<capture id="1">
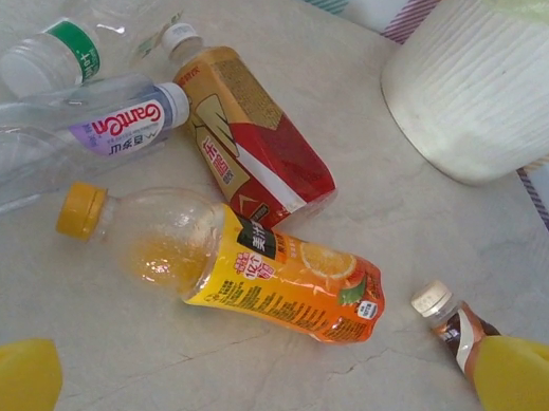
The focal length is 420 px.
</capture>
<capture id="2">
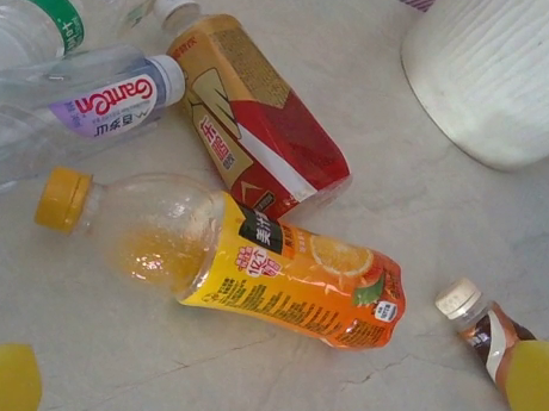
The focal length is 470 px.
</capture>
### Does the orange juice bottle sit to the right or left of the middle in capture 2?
left

